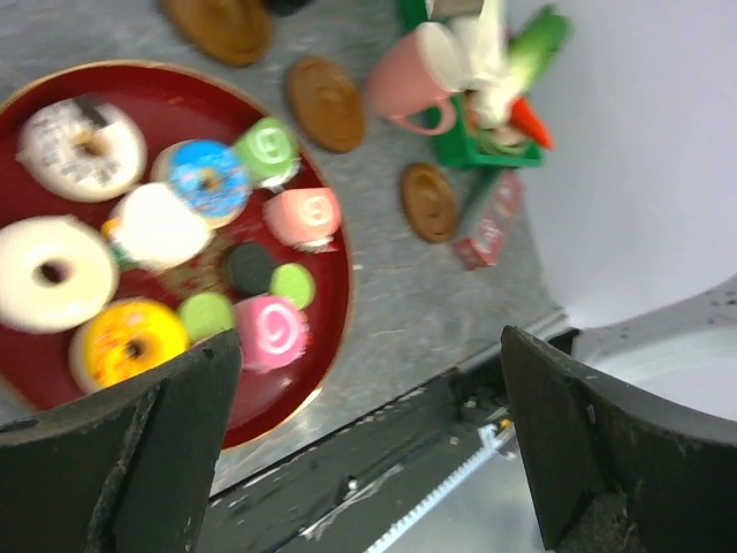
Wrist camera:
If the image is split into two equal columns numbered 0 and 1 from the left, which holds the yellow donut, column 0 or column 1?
column 0
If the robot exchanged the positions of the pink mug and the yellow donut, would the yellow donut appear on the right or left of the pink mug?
right
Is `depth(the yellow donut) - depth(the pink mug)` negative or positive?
negative
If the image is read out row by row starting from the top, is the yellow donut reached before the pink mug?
no
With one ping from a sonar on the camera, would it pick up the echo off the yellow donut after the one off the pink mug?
no
